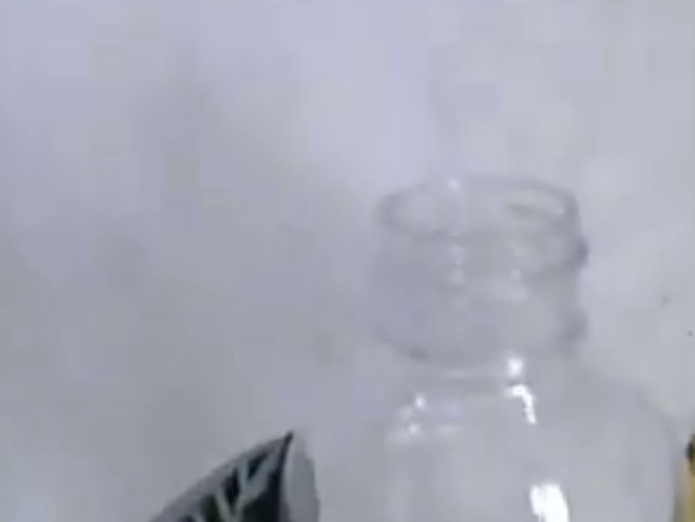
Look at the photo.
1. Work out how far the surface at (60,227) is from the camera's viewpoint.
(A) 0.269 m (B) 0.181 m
(B)
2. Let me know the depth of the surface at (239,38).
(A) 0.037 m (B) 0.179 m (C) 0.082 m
(B)
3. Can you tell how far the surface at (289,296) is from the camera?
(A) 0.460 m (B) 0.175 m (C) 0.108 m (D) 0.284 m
(B)
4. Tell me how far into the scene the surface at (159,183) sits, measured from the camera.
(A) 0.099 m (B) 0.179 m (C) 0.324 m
(B)
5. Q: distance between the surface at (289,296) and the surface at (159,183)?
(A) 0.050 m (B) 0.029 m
(B)
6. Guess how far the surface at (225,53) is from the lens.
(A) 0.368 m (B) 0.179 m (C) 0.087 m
(B)
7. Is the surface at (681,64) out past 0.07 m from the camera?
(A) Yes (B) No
(A)
